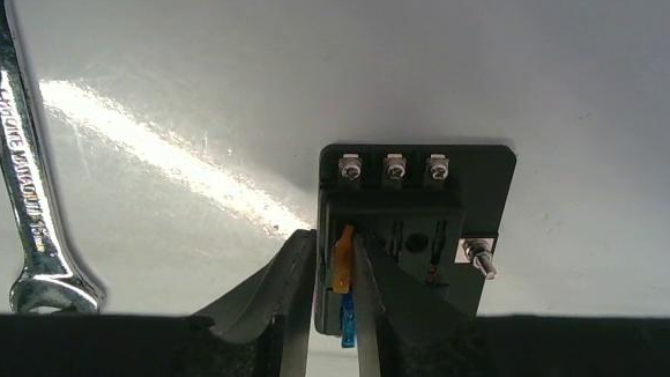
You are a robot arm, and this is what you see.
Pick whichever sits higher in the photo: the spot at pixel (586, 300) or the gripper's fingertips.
The gripper's fingertips
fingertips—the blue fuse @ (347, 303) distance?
About 0.029m
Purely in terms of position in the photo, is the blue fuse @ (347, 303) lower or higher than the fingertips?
Lower
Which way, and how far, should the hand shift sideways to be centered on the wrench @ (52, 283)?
0.101m left
